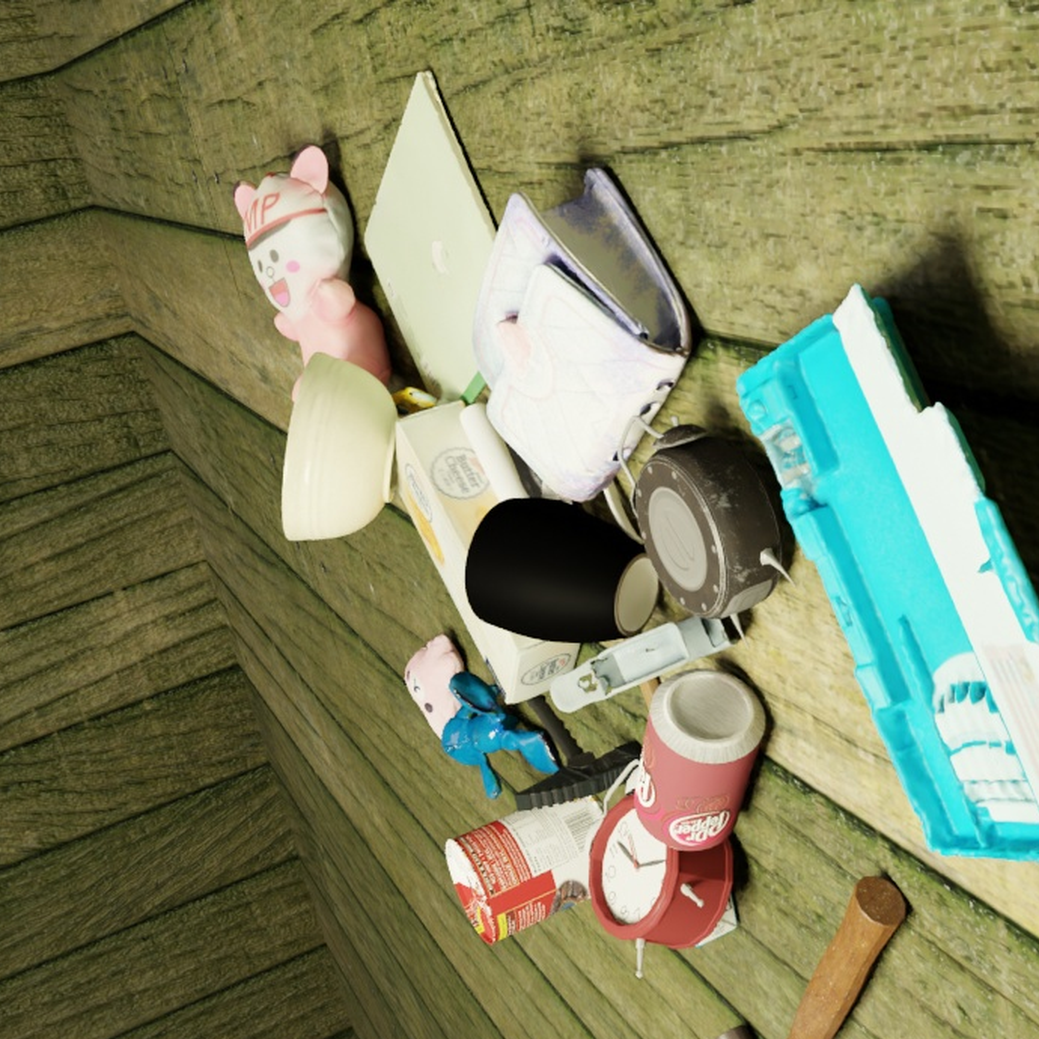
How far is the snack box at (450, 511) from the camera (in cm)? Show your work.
Endpoints: (404, 415), (547, 691)
True size: about 23.2 cm
Apparent size = sqrt((547 - 404)^2 + (691 - 415)^2) = 311 px
Focal length: about 1380 px
Depth = focal length * true size / apparent size = 1380 * 23.2 / 311 = 102.9 cm
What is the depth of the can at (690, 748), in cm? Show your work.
Endpoints: (726, 671), (666, 845)
True size: about 10.7 cm
Apparent size = sqrt((726 - 666)^2 + (845 - 671)^2) = 184 px
Depth = focal length * true size / apparent size = 1380 * 10.7 / 184 = 80.2 cm
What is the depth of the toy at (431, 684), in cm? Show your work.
Endpoints: (416, 651), (456, 714)
True size: about 7.1 cm
Apparent size = sqrt((456 - 416)^2 + (714 - 651)^2) = 75 px
Depth = focal length * true size / apparent size = 1380 * 7.1 / 75 = 130.6 cm
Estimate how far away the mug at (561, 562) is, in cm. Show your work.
Endpoints: (464, 573), (656, 573)
True size: about 11.8 cm
Apparent size = 656 - 464 = 192 px
Depth = focal length * true size / apparent size = 1380 * 11.8 / 192 = 84.8 cm
